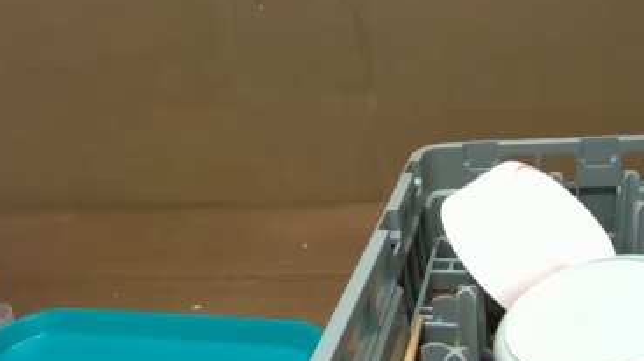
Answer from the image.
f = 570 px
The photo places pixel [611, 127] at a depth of 53.6 centimetres.
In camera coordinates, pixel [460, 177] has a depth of 48.0 centimetres.
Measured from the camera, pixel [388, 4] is 55.7 centimetres away.
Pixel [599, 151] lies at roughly 43.7 centimetres from the camera.
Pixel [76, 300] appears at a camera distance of 54.4 centimetres.
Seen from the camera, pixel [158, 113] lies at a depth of 68.1 centimetres.
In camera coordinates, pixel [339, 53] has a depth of 59.0 centimetres.
